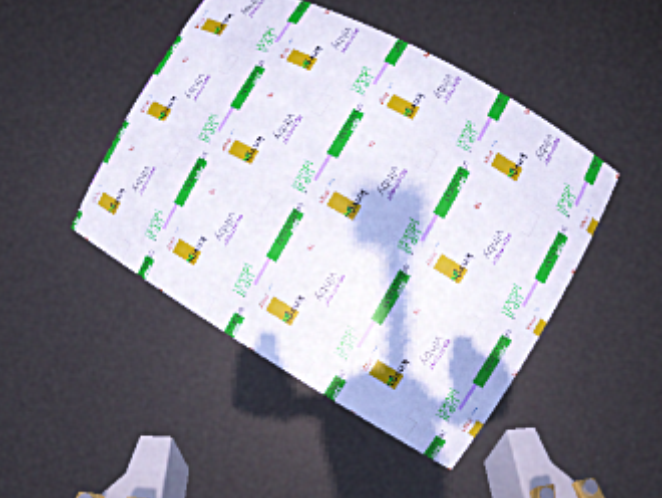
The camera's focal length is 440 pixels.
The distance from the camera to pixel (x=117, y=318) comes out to 0.26 m.
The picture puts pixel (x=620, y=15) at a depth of 0.24 m.
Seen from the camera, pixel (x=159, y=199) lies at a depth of 0.26 m.
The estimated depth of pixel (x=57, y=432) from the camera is 0.26 m.
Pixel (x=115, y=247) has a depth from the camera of 0.26 m.
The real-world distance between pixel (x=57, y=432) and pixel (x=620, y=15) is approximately 0.51 m.
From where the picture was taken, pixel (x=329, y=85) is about 0.25 m away.
